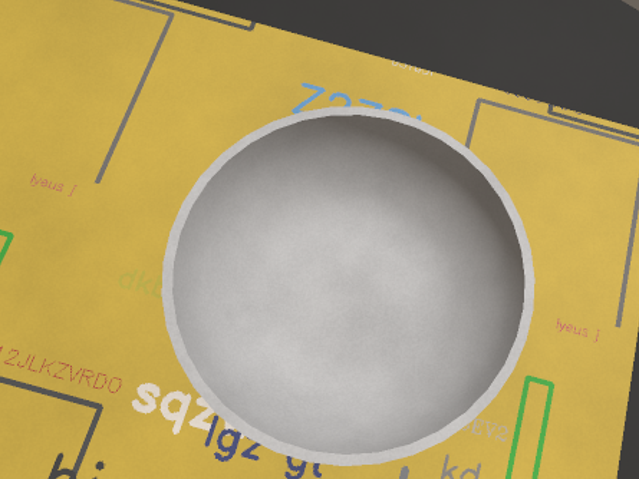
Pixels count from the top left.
Report the depth value at the bowl at (348,286). 22.1 centimetres
Could you check which is nearer to the camera, the spot at (402,42) or the spot at (249,154)? the spot at (249,154)
camera to the spot at (529,283) longer than camera to the spot at (132,154)? Write 1 for yes and 0 for no. 0
Can you tell how far the spot at (408,225) is from the camera? 22.5 centimetres
